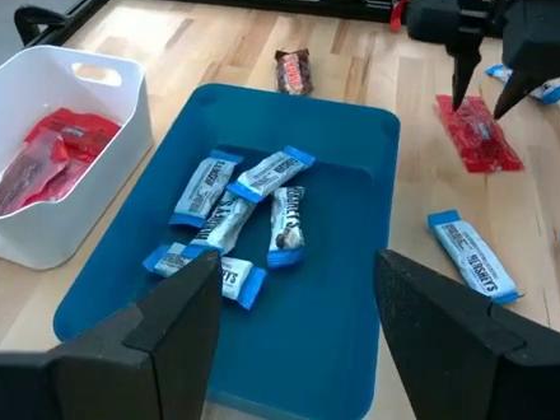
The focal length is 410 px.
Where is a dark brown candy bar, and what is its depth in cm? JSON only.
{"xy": [293, 70], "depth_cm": 47.7}
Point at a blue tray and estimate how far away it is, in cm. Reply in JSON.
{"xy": [297, 351], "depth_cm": 28.9}
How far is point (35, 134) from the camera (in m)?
0.41
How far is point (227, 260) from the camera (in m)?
0.31
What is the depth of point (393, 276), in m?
0.09
